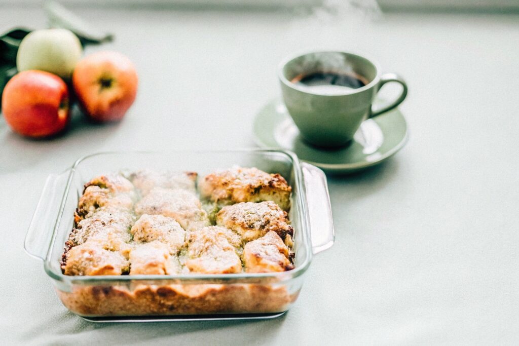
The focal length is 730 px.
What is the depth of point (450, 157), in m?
0.75
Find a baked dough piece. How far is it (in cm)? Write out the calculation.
Pixel: (245, 187)
Endpoints: (198, 184), (291, 190)
Size in pixels = sqrt((291 - 198)^2 + (190 - 184)^2) = 93 px
Real size: about 8.0 cm
Depth = focal length * real size / size in pixels = 730 * 8.0 / 93 = 62.8 cm
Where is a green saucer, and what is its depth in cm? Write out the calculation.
Pixel: (334, 160)
Endpoints: (254, 131), (403, 146)
Size in pixels = sqrt((403 - 254)^2 + (146 - 131)^2) = 150 px
Real size: about 15.2 cm
Depth = focal length * real size / size in pixels = 730 * 15.2 / 150 = 74.0 cm
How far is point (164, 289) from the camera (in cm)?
53.8
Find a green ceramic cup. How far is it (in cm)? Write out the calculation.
Pixel: (336, 101)
Endpoints: (284, 100), (406, 89)
Size in pixels = sqrt((406 - 284)^2 + (100 - 89)^2) = 122 px
Real size: about 12.0 cm
Depth = focal length * real size / size in pixels = 730 * 12.0 / 122 = 71.8 cm
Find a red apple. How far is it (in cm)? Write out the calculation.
Pixel: (105, 85)
Endpoints: (103, 51), (108, 121)
Size in pixels = sqrt((108 - 103)^2 + (121 - 51)^2) = 70 px
Real size: about 7.5 cm
Depth = focal length * real size / size in pixels = 730 * 7.5 / 70 = 78.2 cm
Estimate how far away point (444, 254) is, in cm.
63.3
